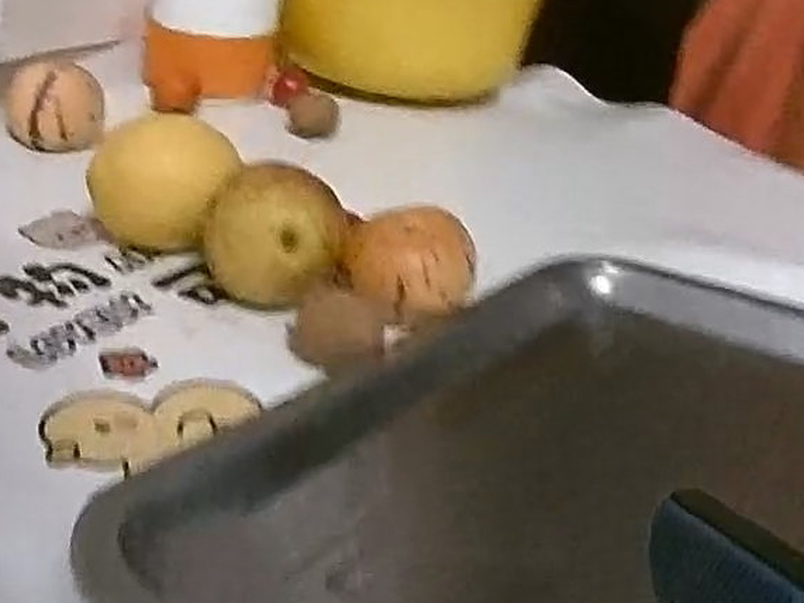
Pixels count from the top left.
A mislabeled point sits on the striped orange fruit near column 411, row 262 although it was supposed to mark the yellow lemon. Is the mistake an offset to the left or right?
Right
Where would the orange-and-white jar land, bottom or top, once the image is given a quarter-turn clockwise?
Top
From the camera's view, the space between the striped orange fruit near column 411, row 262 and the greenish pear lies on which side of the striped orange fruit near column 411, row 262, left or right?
Left
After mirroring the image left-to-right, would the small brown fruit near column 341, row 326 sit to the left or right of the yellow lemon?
Left
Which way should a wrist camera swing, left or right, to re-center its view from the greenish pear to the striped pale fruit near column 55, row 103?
Left
